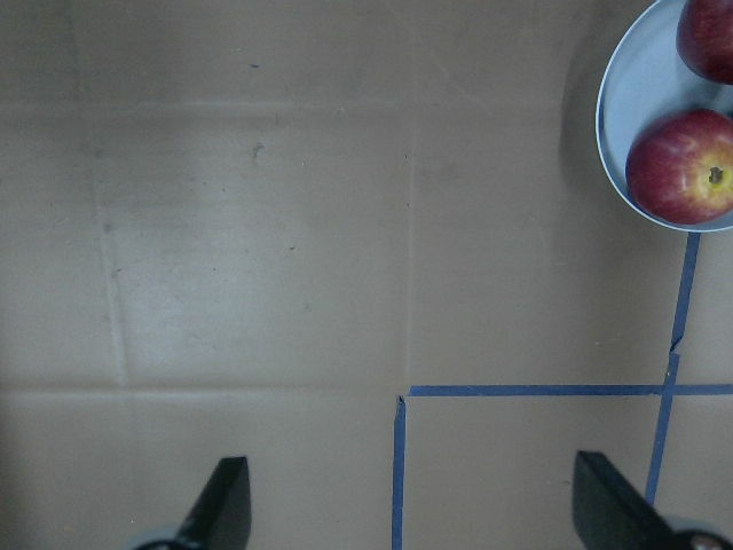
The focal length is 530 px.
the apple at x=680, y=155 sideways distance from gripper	right 0.193 m
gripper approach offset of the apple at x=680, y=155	0.199 m
